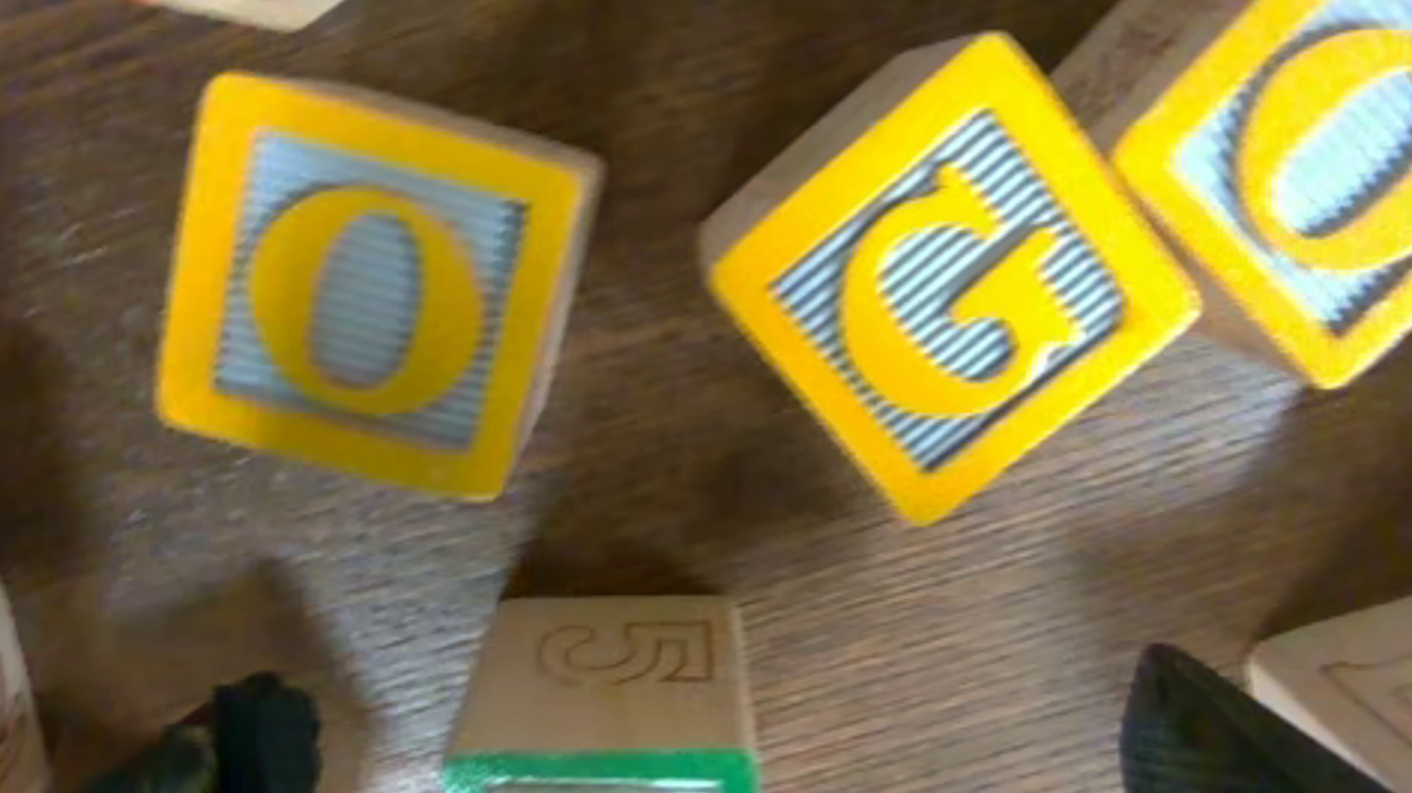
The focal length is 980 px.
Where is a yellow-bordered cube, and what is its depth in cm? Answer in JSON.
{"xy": [381, 216], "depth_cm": 7.8}
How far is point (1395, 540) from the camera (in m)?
0.120
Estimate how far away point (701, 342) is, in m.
0.113
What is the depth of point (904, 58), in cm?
9.5
